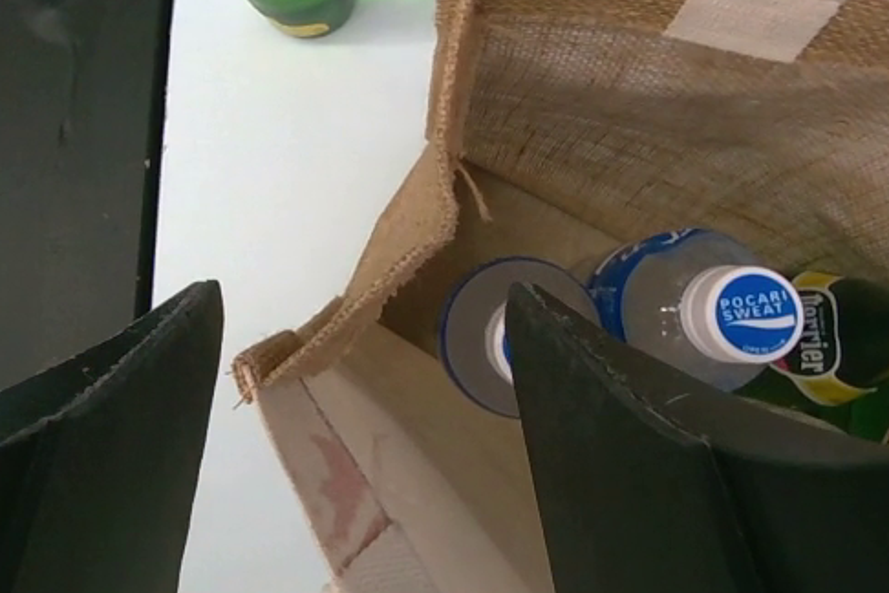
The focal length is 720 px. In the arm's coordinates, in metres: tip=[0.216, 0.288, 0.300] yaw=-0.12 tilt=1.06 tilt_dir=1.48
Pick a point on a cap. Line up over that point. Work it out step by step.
Cap: at (739, 310)
Spot straight below the gripper: (373, 304)
Error right in the image ≈ 0.109 m
Error up in the image ≈ -0.002 m
Image right, in the arm's axes = (cos(yaw), sin(yaw)) = (cos(-0.12), sin(-0.12)) = (0.993, -0.120)
Image up, in the arm's axes = (-sin(yaw), cos(yaw)) = (0.120, 0.993)
Move = error right × image right + error up × image up = 0.109 × (0.993, -0.120) + (-0.002) × (0.120, 0.993) = (0.108, -0.015) m
Target = tip + move = (0.216, 0.288) + (0.108, -0.015) = (0.324, 0.273) m
Length of the move = √(0.108² + (-0.015)²) = 0.109 m
Lined up before moving (within 0.02 m)? 0.109 ≥ 0.02, so no
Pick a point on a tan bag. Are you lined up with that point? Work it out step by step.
Tan bag: at (736, 92)
Spot straight below the gripper: (373, 304)
Error right in the image ≈ 0.116 m
Error up in the image ≈ 0.068 m
Image right, in the arm's axes = (cos(yaw), sin(yaw)) = (cos(-0.12), sin(-0.12)) = (0.993, -0.120)
Image up, in the arm's axes = (-sin(yaw), cos(yaw)) = (0.120, 0.993)
Move = error right × image right + error up × image up = 0.116 × (0.993, -0.120) + 0.068 × (0.120, 0.993) = (0.123, 0.054) m
Target = tip + move = (0.216, 0.288) + (0.123, 0.054) = (0.339, 0.342) m
Length of the move = √(0.123² + 0.054²) = 0.134 m
Lined up (within 0.02 m)? 0.134 ≥ 0.02, so no
